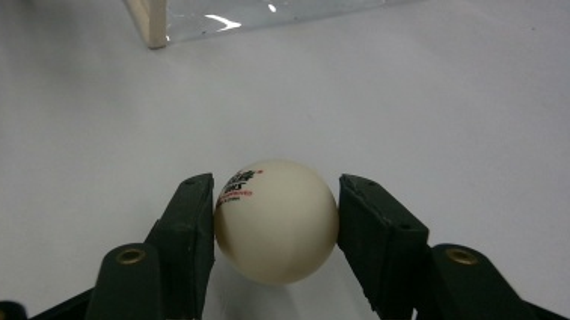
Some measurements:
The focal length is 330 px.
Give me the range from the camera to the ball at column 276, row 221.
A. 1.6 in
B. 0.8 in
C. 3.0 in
C
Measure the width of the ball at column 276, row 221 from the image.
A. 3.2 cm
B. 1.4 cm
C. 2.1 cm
A
